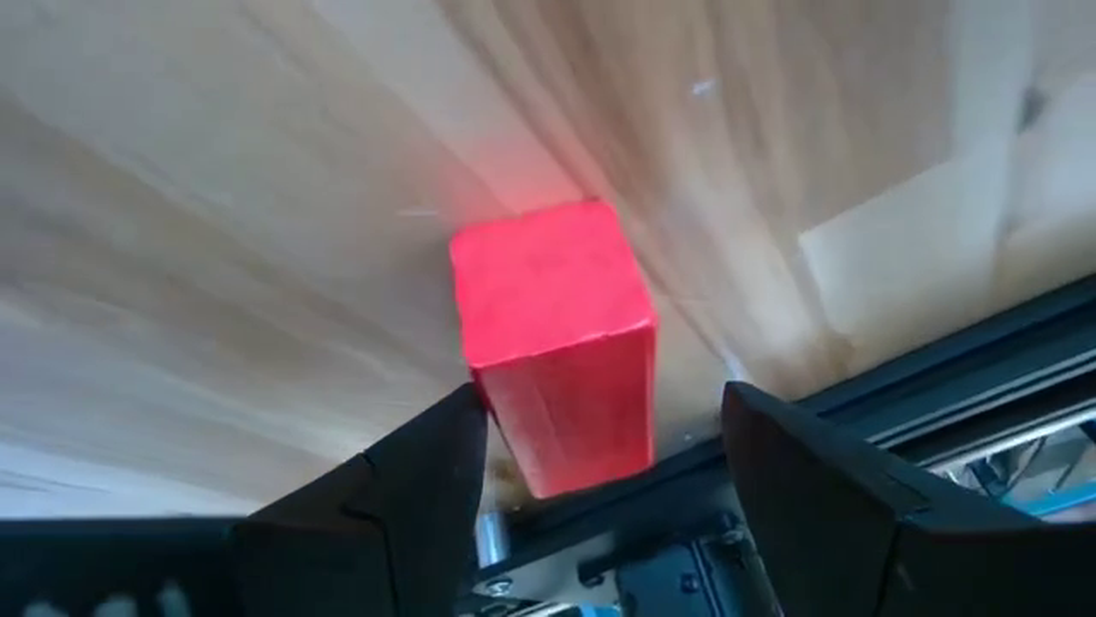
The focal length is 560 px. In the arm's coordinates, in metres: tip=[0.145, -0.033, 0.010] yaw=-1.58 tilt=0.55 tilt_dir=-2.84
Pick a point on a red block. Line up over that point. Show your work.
Red block: at (553, 300)
Where the gripper would land: (611, 404)
Error right in the picture ≈ -0.011 m
Error up in the picture ≈ 0.028 m
Picture right, in the arm's axes = (cos(yaw), sin(yaw)) = (cos(-1.58), sin(-1.58)) = (-0.009, -1.000)
Picture up, in the arm's axes = (-sin(yaw), cos(yaw)) = (1.000, -0.009)
Move = error right × picture right + error up × picture up = -0.011 × (-0.009, -1.000) + 0.028 × (1.000, -0.009) = (0.028, 0.011) m
Goal = tip + move = (0.145, -0.033) + (0.028, 0.011) = (0.173, -0.022) m
Length of the move = √(0.028² + 0.011²) = 0.030 m
Lined up before the move (within 0.02 m)? 0.030 ≥ 0.02, so no
